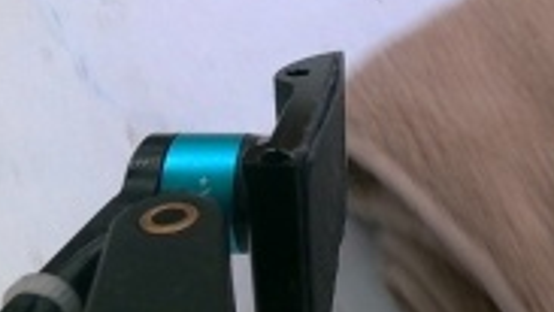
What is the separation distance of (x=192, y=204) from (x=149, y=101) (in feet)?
0.427

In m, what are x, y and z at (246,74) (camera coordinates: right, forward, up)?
(-0.008, 0.203, 0.025)

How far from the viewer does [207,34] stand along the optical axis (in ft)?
0.695

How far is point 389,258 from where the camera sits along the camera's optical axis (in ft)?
0.546

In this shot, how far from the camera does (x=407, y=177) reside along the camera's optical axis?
162 mm

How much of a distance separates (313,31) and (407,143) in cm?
6.1

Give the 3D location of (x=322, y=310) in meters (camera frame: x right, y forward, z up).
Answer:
(0.006, 0.086, -0.019)

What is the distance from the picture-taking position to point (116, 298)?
6.3 centimetres

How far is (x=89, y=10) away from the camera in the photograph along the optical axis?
22.0 cm

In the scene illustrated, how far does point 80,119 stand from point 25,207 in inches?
1.11

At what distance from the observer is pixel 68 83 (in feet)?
0.675

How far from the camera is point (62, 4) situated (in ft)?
0.727

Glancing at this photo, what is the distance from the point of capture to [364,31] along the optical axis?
20.9 cm

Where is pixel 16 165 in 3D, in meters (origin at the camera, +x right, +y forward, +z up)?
(-0.068, 0.193, -0.001)

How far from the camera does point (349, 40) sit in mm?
207
